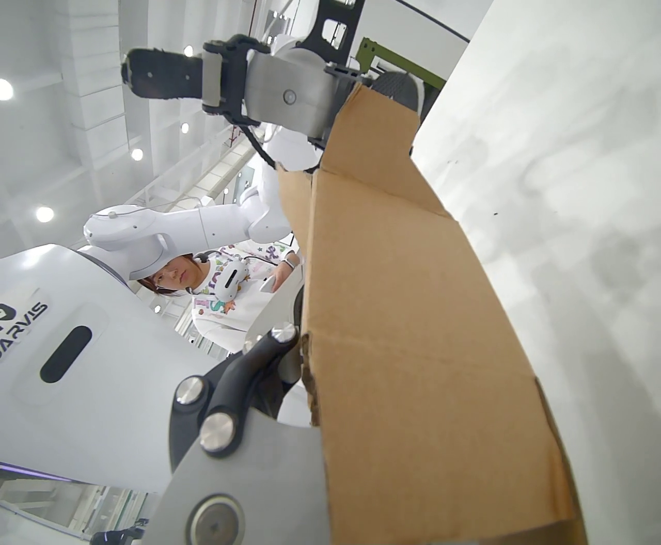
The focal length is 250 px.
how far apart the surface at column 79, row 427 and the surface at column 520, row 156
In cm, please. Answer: 57 cm.
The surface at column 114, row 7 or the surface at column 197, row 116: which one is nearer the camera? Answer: The surface at column 114, row 7.
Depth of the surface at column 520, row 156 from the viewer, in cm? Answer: 24 cm.
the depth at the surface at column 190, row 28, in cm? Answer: 393 cm.
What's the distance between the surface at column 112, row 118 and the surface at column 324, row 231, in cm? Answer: 551 cm.
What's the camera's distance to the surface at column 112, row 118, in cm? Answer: 375 cm.
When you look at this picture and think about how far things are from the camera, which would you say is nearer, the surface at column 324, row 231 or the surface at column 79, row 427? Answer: The surface at column 324, row 231.
